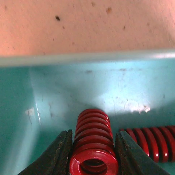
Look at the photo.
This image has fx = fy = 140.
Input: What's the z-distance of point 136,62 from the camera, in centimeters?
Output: 11.3 cm.
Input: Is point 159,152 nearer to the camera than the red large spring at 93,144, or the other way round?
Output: The red large spring at 93,144.
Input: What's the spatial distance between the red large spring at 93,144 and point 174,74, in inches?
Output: 3.5 in.
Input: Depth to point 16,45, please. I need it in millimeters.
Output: 116 mm.
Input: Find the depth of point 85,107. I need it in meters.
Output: 0.128 m.
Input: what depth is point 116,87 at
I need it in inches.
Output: 4.8 in.
